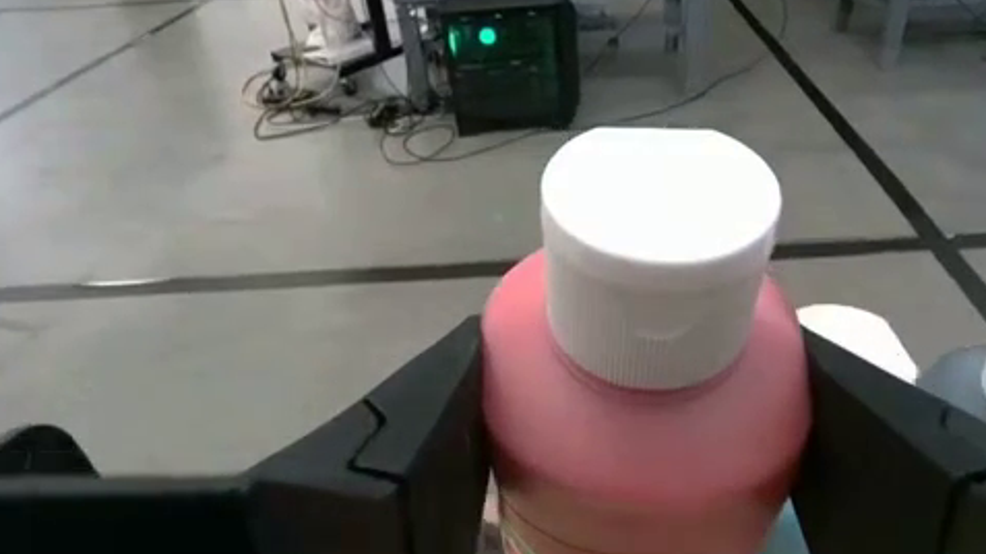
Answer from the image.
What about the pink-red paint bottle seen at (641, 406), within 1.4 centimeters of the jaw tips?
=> no
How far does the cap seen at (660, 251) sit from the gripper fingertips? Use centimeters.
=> approx 4.3 centimeters
